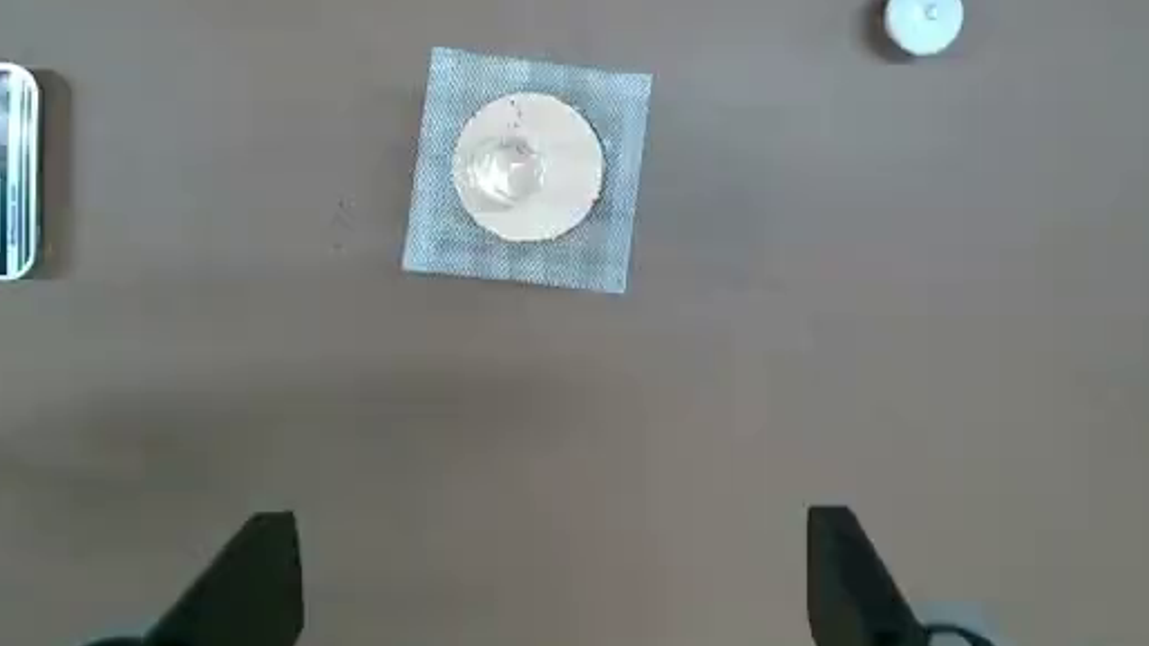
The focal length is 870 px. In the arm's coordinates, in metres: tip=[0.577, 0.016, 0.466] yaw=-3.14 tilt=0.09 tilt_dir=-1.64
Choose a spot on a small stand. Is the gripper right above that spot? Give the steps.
Small stand: pixel (528, 166)
Where the gripper would land: (592, 293)
Gap right in the picture ~ -0.035 m
Gap up in the picture ~ 0.072 m
Picture right, in the arm's axes = (cos(yaw), sin(yaw)) = (cos(-3.14), sin(-3.14)) = (-1.000, -0.002)
Picture up, in the arm's axes = (-sin(yaw), cos(yaw)) = (0.002, -1.000)
Move = gap right * picture right + gap up * picture up = -0.035 * (-1.000, -0.002) + 0.072 * (0.002, -1.000) = (0.035, -0.072) m
Target = tip + move = (0.577, 0.016) + (0.035, -0.072) = (0.612, -0.056) m
Distance to move = sqrt(0.035**2 + (-0.072)**2) = 0.080 m
Lined up (within 0.02 m)? 0.080 >= 0.02, so no
